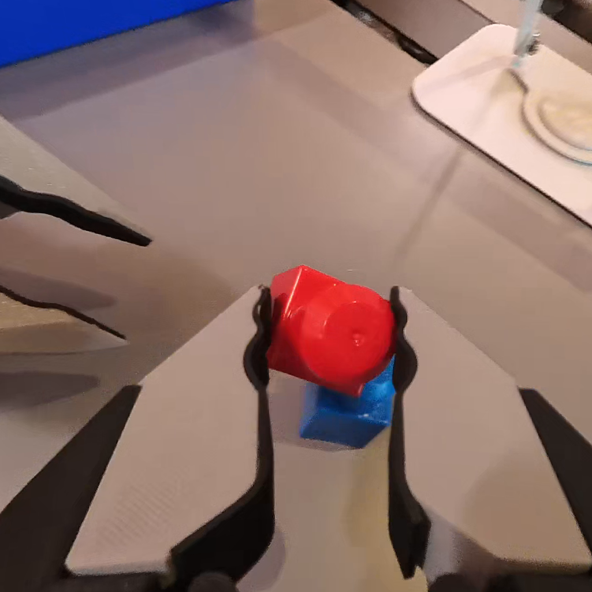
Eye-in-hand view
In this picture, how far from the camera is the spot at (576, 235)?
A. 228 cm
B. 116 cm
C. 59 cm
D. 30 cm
D
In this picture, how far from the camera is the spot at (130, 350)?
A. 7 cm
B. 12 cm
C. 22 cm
C
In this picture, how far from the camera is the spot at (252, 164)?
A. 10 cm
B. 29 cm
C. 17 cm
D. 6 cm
B
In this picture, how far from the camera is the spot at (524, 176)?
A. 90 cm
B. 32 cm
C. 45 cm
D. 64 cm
B
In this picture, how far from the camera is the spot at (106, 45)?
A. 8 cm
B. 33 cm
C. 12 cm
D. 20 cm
B
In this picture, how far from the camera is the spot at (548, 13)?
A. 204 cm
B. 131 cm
A
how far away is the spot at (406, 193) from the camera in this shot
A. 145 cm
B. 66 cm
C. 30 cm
C
